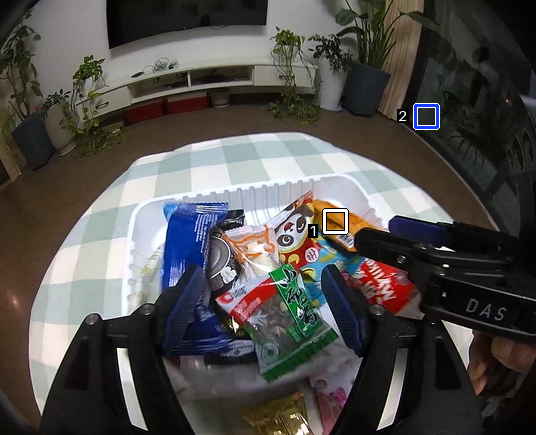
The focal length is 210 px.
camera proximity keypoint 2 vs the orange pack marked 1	orange pack marked 1
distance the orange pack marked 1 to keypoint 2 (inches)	105
